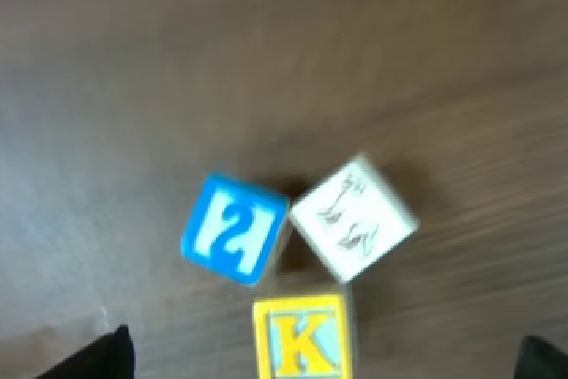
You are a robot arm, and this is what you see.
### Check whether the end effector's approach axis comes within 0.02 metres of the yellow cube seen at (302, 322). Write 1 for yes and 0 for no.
0

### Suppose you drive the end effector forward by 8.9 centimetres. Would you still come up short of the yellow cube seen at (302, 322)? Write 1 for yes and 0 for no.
0

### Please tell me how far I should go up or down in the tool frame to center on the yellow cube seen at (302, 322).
down by 0.039 metres

